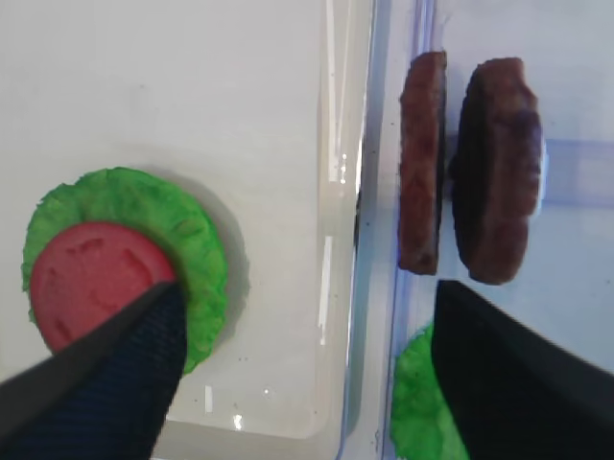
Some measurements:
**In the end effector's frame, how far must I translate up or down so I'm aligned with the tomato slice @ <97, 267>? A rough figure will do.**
0.05 m down

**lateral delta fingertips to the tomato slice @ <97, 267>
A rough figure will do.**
0.11 m left

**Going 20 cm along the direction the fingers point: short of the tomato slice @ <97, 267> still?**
no

